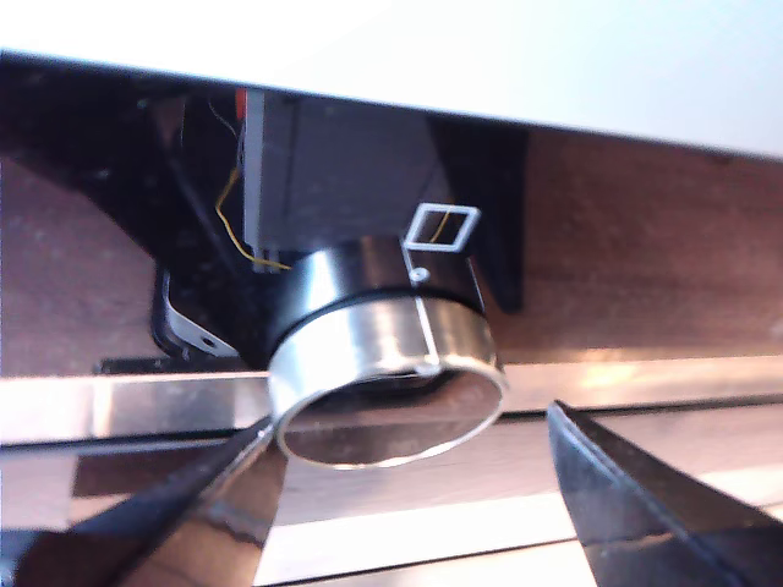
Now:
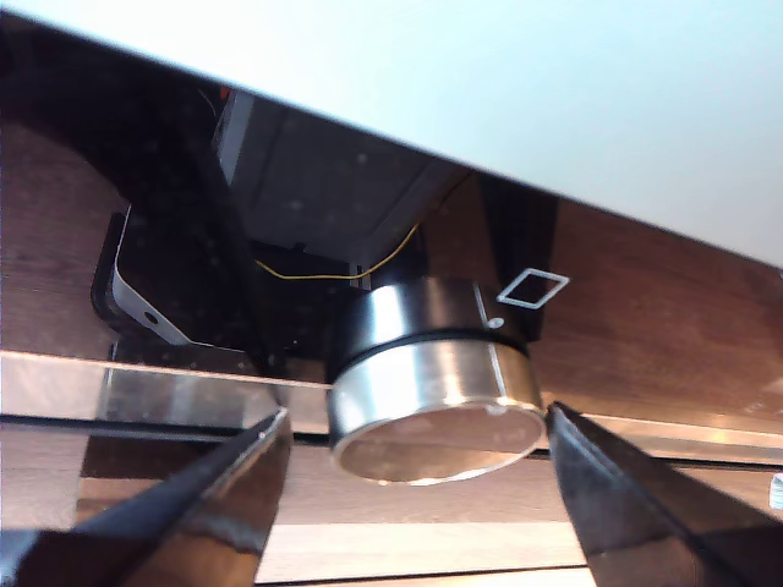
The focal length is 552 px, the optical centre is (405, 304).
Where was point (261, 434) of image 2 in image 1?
on the gripper
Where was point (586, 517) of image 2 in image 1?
on the gripper
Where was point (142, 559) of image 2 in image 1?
on the gripper
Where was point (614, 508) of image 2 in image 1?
on the gripper
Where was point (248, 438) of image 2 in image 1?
on the gripper
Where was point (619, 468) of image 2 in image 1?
on the gripper
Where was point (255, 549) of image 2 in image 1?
on the gripper
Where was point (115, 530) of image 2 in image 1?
on the gripper
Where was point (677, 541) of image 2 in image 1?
on the gripper
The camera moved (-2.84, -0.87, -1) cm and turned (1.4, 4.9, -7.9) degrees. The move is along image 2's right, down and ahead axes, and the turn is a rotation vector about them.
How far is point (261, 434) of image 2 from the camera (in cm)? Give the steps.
Same point in image 1: it moves with the camera, so can't triangulate
Estimated depth ≈ 11.3 cm
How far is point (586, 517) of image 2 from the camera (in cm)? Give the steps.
Same point in image 1: it moves with the camera, so can't triangulate
Estimated depth ≈ 10.9 cm
